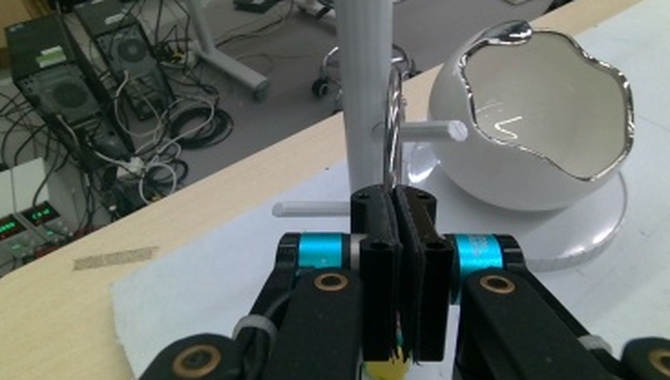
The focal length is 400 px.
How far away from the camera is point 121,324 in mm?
266

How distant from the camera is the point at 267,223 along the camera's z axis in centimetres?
31.4

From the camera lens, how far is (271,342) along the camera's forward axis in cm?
6.4

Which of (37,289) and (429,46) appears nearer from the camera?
(37,289)

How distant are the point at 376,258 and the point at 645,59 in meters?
0.511

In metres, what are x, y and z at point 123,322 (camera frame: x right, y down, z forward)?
(-0.141, 0.089, 0.267)

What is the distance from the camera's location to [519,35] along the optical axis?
0.824ft

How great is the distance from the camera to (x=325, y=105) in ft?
5.033

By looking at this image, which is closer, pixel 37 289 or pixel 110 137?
pixel 37 289

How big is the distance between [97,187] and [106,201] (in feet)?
0.251

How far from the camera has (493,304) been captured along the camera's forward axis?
6.3 cm

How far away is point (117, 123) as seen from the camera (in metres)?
1.341

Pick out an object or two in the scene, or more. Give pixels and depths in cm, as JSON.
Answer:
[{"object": "yellow tag", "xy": [387, 371], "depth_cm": 22.1}, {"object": "side peg", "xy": [429, 130], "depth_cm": 13.1}]

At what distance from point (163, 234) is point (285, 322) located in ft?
1.008

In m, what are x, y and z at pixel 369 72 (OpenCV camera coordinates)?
(0.013, -0.044, 0.149)

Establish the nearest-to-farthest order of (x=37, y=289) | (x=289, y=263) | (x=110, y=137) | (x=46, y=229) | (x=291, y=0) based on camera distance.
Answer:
1. (x=289, y=263)
2. (x=37, y=289)
3. (x=46, y=229)
4. (x=110, y=137)
5. (x=291, y=0)

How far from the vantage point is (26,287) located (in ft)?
1.020

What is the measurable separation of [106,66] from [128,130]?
0.231 meters
